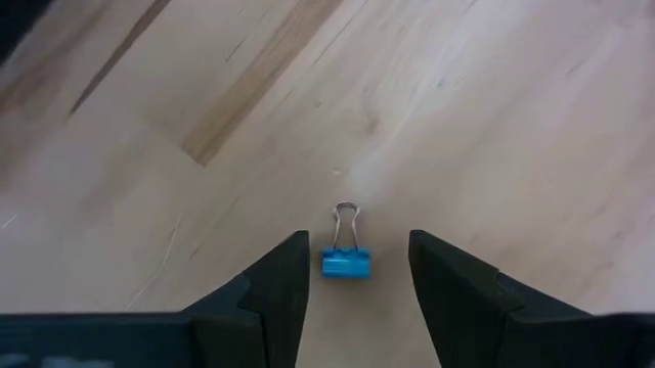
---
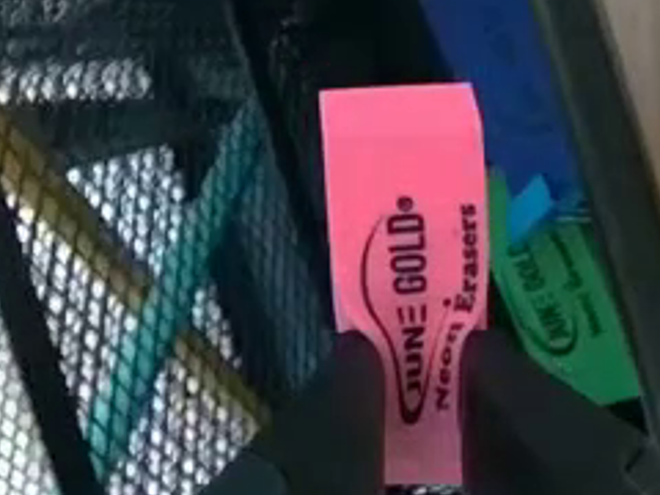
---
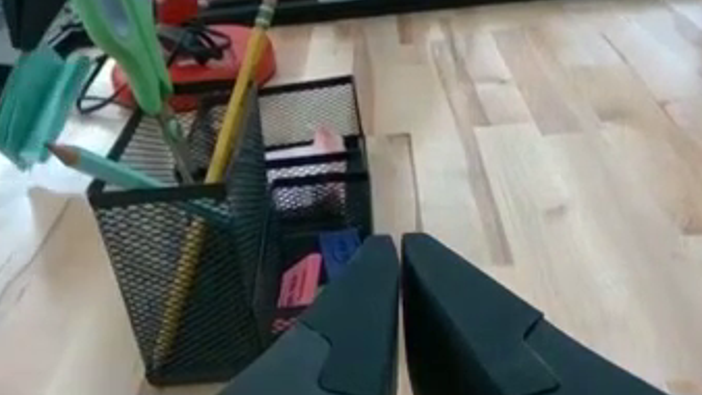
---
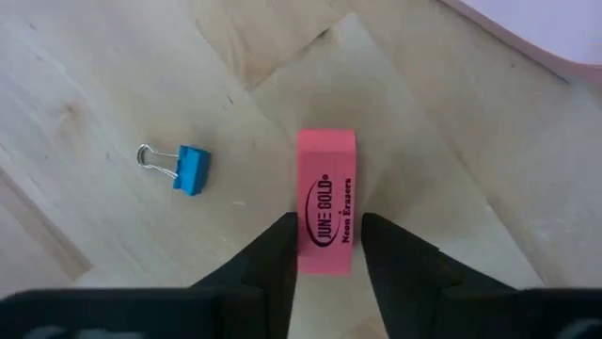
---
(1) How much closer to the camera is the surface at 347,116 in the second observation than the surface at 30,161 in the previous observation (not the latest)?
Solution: 12.3 inches.
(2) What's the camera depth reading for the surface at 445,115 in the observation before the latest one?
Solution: 19.3 inches.
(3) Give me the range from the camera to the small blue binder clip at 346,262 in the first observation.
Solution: 4.5 inches.
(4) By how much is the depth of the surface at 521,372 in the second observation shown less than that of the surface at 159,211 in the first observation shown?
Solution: 1.0 inches.
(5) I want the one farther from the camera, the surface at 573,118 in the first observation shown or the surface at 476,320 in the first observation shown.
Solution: The surface at 573,118 in the first observation shown.
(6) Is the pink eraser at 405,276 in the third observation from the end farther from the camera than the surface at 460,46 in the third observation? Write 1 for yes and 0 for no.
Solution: 0
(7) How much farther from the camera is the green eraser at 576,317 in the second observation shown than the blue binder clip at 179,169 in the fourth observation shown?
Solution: 2.4 inches.
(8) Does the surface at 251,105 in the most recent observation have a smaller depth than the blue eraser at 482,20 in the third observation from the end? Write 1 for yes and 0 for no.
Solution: 1
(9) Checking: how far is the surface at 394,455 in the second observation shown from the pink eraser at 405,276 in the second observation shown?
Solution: 0.9 inches.
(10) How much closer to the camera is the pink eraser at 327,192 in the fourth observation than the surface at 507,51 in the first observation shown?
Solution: 1.0 inches.
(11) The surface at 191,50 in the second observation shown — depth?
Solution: 5.9 inches.
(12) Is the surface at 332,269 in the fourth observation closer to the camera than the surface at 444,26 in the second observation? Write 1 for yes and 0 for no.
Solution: 1
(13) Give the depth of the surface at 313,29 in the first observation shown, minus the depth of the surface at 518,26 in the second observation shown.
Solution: -1.4 inches.
